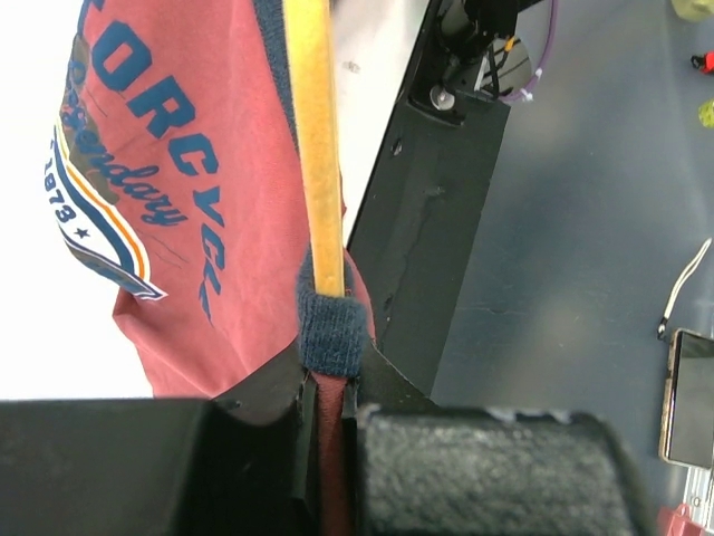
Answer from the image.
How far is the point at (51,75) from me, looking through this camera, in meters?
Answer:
0.391 meters
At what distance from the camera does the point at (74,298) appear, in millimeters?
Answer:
380 millimeters
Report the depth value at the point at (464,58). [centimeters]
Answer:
49.3 centimeters
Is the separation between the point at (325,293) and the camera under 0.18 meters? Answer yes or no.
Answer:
yes
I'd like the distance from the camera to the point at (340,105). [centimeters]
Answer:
46.4 centimeters
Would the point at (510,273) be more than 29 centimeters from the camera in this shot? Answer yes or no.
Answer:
yes
